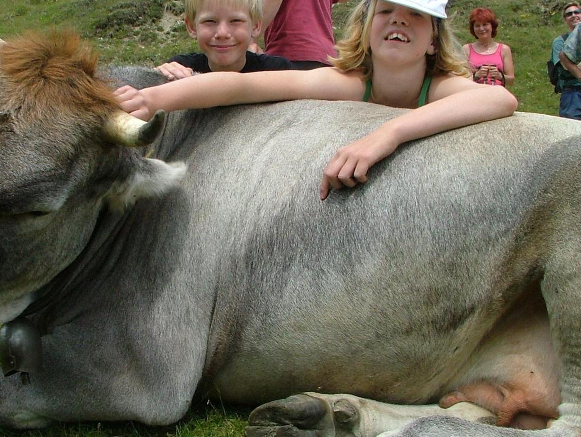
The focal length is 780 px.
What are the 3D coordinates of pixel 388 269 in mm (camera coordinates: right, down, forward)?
(493, 255, 3959)

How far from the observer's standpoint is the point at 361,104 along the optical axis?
4.76 metres

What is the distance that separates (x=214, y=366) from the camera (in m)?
4.25

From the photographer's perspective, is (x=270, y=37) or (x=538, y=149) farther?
(x=270, y=37)

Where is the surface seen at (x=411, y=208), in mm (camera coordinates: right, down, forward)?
(616, -50, 4006)

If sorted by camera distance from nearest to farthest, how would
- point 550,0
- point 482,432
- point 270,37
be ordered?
1. point 482,432
2. point 270,37
3. point 550,0

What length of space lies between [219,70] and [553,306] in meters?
2.76

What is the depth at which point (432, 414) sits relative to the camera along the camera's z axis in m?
4.05

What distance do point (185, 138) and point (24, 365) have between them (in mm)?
1662

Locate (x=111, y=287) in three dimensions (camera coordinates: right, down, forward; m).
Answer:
(-0.98, 0.38, 4.26)

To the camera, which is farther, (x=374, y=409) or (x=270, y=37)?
(x=270, y=37)

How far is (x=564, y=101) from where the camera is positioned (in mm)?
11625

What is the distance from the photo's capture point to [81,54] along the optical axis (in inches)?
163

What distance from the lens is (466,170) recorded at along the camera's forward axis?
404 cm

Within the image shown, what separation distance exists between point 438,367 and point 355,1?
2508cm

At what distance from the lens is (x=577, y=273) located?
3.72 metres

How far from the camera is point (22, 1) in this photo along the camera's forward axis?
1364 inches

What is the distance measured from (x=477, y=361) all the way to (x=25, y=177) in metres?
2.44

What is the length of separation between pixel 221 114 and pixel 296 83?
51 centimetres

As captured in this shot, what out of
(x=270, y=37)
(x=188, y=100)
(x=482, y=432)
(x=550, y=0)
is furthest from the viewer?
(x=550, y=0)

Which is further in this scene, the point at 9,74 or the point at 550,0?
the point at 550,0

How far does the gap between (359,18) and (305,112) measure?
2.43 feet

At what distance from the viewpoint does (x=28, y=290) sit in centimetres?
400
